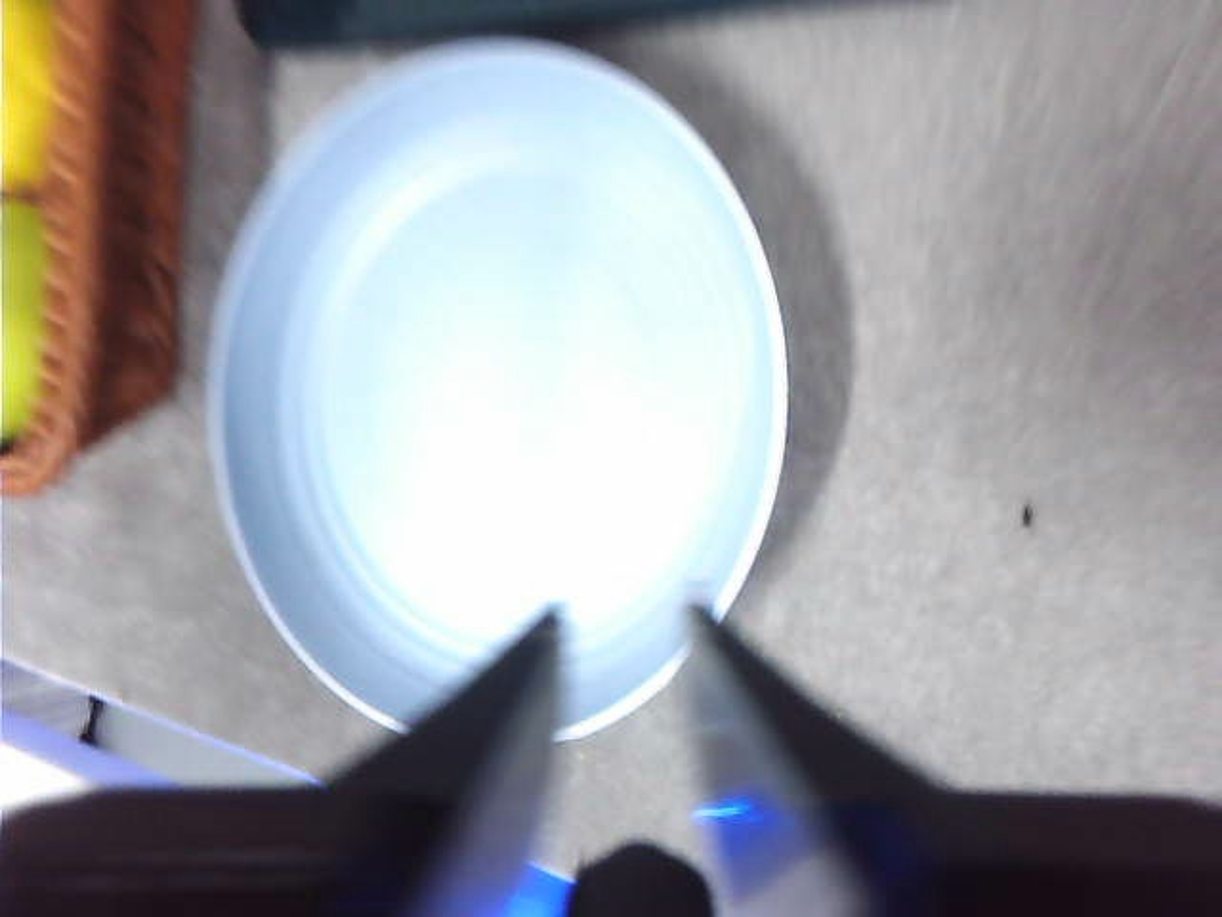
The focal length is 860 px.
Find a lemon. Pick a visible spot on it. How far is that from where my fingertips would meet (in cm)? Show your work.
Where the fingertips would meet: at (633, 662), depth ≈ 12.3 cm
Lemon: at (23, 247), depth ≈ 28.8 cm
Forward = object depth − fingertip depth = 28.8 − 12.3 = 16.5 cm
Right of the fingertips ≈ -20.2 cm
Down from the fingertips ≈ -9.9 cm
Distance = √(forward² + right² + down²) = √(16.5² + (-20.2)² + (-9.9)²) = 27.9 cm
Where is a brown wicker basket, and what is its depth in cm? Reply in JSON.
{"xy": [107, 199], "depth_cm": 28.1}
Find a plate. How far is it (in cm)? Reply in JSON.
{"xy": [499, 367], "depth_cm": 26.8}
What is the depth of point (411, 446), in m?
0.284
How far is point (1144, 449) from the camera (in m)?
0.193
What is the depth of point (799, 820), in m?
0.073
